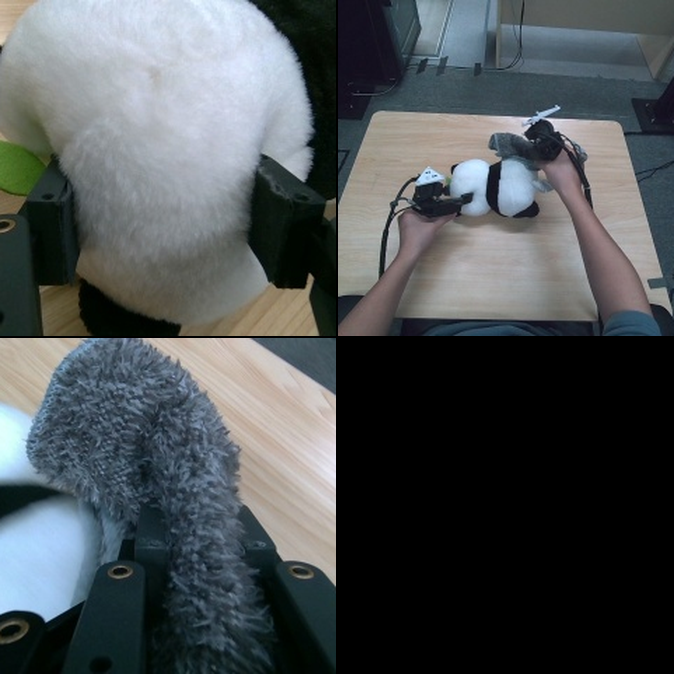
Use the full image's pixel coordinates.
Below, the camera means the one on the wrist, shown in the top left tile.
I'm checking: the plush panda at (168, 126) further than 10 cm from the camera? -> no
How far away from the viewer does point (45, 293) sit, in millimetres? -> 130 mm
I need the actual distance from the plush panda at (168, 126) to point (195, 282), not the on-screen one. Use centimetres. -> 4.4 cm
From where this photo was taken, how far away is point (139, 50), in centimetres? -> 8.1 cm
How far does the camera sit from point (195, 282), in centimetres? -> 8.7 cm
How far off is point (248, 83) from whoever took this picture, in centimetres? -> 10.0 cm
